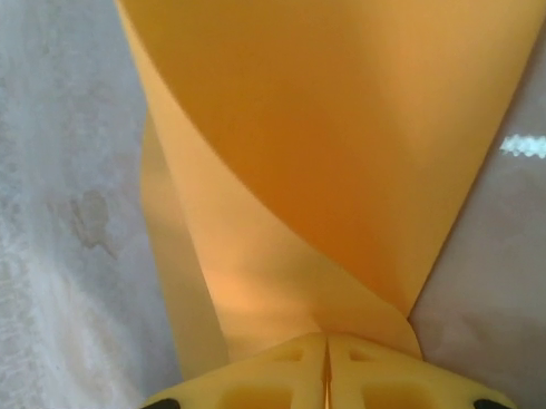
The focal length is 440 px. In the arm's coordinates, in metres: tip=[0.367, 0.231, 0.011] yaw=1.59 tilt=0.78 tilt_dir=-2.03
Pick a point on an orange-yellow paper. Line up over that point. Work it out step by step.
Orange-yellow paper: pixel (330, 71)
Where the gripper would land: (334, 350)
Gap right in the picture ≈ 0.004 m
Gap up in the picture ≈ 0.058 m
Picture right, in the arm's axes = (cos(yaw), sin(yaw)) = (cos(1.59), sin(1.59)) = (-0.019, 1.000)
Picture up, in the arm's axes = (-sin(yaw), cos(yaw)) = (-1.000, -0.019)
Move = gap right · picture right + gap up · picture up = 0.004 · (-0.019, 1.000) + 0.058 · (-1.000, -0.019) = (-0.058, 0.003) m
Target = tip + move = (0.367, 0.231) + (-0.058, 0.003) = (0.309, 0.234) m
Length of the move = √((-0.058)² + 0.003²) = 0.058 m
Lined up to begin with (within 0.02 m)? 0.058 ≥ 0.02, so no
